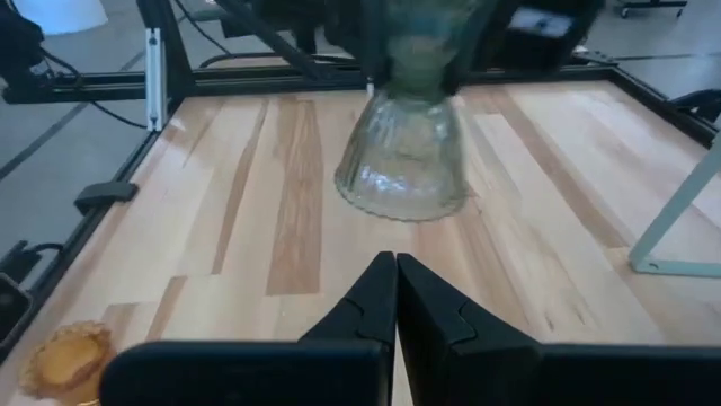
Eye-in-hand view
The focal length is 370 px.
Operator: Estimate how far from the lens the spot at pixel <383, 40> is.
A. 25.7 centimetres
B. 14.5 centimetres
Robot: B
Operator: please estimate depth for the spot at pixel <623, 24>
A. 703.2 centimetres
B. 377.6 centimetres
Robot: B
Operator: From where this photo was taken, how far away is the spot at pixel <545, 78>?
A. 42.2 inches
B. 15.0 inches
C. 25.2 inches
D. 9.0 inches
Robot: C
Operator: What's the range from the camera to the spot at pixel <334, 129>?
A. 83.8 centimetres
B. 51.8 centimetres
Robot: B
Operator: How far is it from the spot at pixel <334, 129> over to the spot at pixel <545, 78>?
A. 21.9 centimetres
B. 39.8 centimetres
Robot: B
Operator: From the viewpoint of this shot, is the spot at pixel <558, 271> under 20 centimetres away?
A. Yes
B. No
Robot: B
